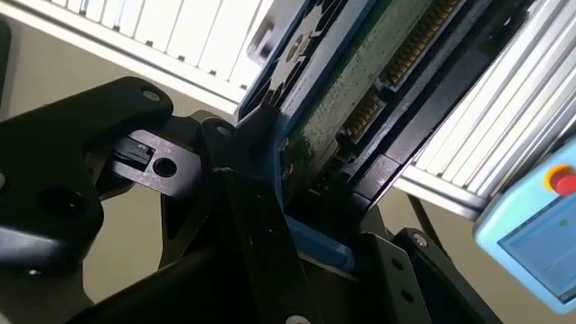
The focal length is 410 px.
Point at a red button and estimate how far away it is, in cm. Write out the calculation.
Position in the image: (564, 182)
Edges: (556, 172), (575, 191)
Span in pixels = √((575 − 556)² + (191 − 172)²) = 27 px
Physical span ≈ 3.1 cm
Distance from the camera = focal length × physical span / span in pixels = 410 × 3.1 / 27 = 47.1 cm
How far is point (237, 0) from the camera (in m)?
0.458
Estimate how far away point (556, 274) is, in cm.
55.8
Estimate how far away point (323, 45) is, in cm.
14.2
